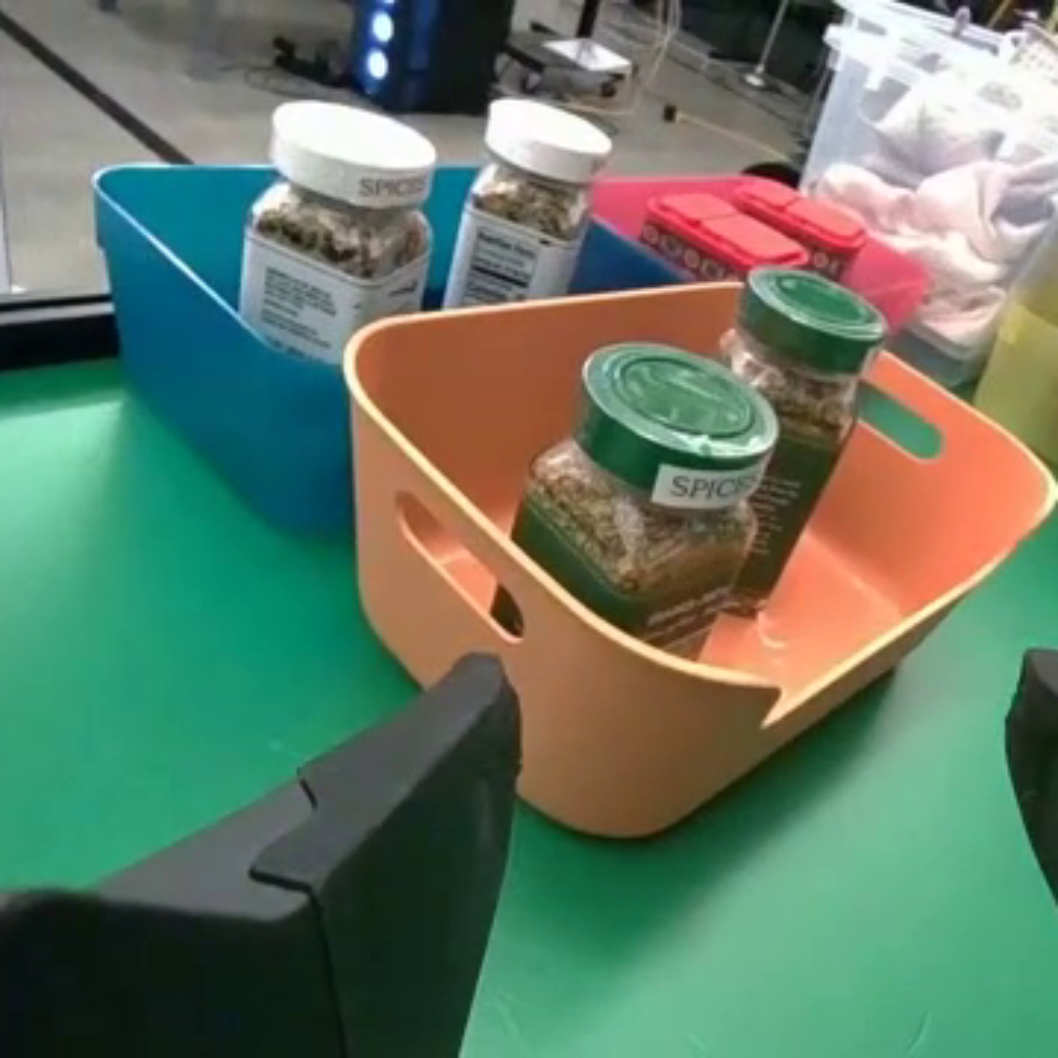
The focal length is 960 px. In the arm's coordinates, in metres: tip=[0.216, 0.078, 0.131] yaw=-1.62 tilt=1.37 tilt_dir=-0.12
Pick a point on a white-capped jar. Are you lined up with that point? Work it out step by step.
White-capped jar: pixel (333, 268)
Spot straight below the gripper: below the image
Offset right in the image ≈ -0.101 m
Offset up in the image ≈ 0.190 m
Image right, in the arm's axes = (cos(yaw), sin(yaw)) = (cos(-1.62), sin(-1.62)) = (-0.049, -0.999)
Image up, in the arm's axes = (-sin(yaw), cos(yaw)) = (0.999, -0.049)
Move = offset right · image right + offset up · image up = -0.101 · (-0.049, -0.999) + 0.190 · (0.999, -0.049) = (0.195, 0.092) m
New position = tip + move = (0.216, 0.078) + (0.195, 0.092) = (0.411, 0.170) m
Length of the move = √(0.195² + 0.092²) = 0.216 m
Lined up (within 0.02 m)? 0.216 ≥ 0.02, so no
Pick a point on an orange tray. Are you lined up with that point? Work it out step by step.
Orange tray: pixel (653, 724)
Spot straight below the gripper: below the image
Offset right in the image ≈ 0.007 m
Offset up in the image ≈ 0.064 m
Image right, in the arm's axes = (cos(yaw), sin(yaw)) = (cos(-1.62), sin(-1.62)) = (-0.049, -0.999)
Image up, in the arm's axes = (-sin(yaw), cos(yaw)) = (0.999, -0.049)
Move = offset right · image right + offset up · image up = 0.007 · (-0.049, -0.999) + 0.064 · (0.999, -0.049) = (0.064, -0.010) m
New position = tip + move = (0.216, 0.078) + (0.064, -0.010) = (0.280, 0.068) m
Length of the move = √(0.064² + (-0.010)²) = 0.065 m
Lined up (within 0.02 m)? 0.065 ≥ 0.02, so no
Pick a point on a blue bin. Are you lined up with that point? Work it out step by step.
Blue bin: pixel (257, 401)
Spot straight below the gripper: below the image
Offset right in the image ≈ -0.110 m
Offset up in the image ≈ 0.166 m
Image right, in the arm's axes = (cos(yaw), sin(yaw)) = (cos(-1.62), sin(-1.62)) = (-0.049, -0.999)
Image up, in the arm's axes = (-sin(yaw), cos(yaw)) = (0.999, -0.049)
Move = offset right · image right + offset up · image up = -0.110 · (-0.049, -0.999) + 0.166 · (0.999, -0.049) = (0.171, 0.102) m
New position = tip + move = (0.216, 0.078) + (0.171, 0.102) = (0.387, 0.180) m
Length of the move = √(0.171² + 0.102²) = 0.199 m
Lined up (within 0.02 m)? 0.199 ≥ 0.02, so no
